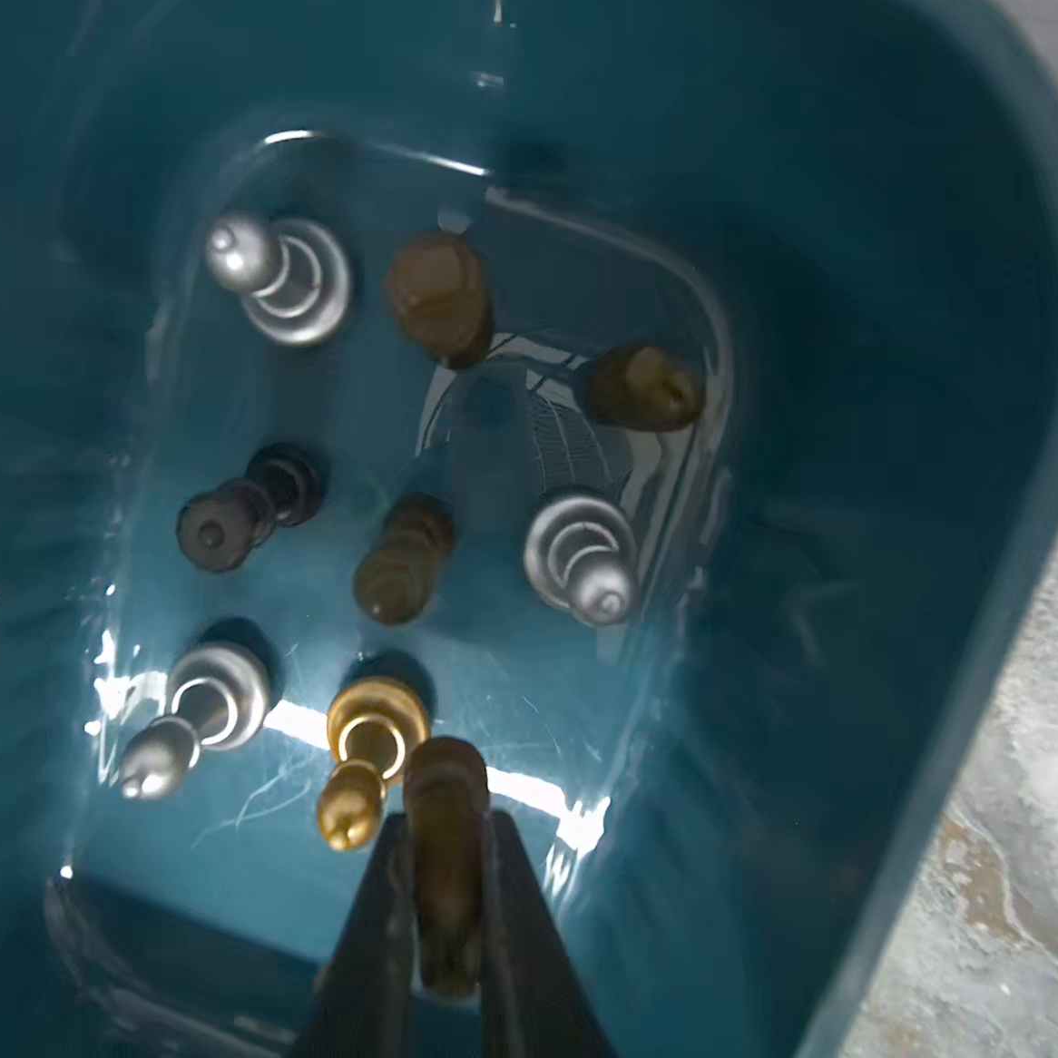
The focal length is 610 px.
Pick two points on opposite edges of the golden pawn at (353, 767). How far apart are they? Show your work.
Actual span ≈ 3.4 cm
Opposite edges: (320, 831), (399, 682)
Span in the image = √((399 - 320)² + (831 - 682)²) = 169 px
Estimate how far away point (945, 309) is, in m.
0.09
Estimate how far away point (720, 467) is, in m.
0.14
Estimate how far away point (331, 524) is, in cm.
14.5
